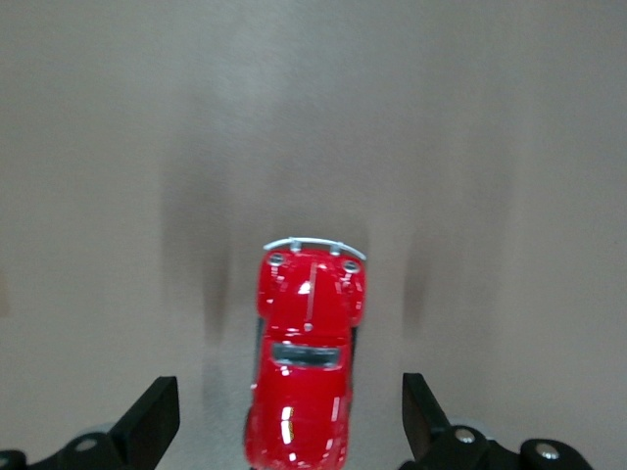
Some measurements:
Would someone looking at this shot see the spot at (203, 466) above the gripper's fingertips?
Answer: No
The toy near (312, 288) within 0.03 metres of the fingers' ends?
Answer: No
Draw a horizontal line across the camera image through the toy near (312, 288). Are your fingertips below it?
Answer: Yes
